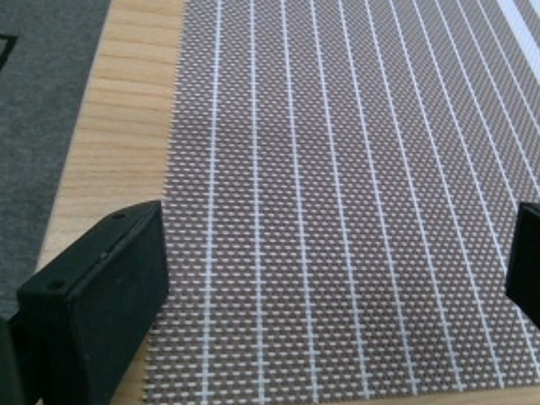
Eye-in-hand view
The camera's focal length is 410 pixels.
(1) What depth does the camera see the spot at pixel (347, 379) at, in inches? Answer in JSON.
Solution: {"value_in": 3.8}
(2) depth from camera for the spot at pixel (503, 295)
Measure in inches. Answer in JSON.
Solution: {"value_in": 4.5}
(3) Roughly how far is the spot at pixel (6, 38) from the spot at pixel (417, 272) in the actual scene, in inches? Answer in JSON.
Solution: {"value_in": 45.0}
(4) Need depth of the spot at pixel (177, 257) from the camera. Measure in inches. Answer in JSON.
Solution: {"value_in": 4.2}
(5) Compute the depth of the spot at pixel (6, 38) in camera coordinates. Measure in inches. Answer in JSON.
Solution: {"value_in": 38.2}
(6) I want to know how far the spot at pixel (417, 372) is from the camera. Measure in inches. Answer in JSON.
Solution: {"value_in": 4.0}
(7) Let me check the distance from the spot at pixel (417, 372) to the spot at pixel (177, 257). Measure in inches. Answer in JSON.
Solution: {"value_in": 2.7}
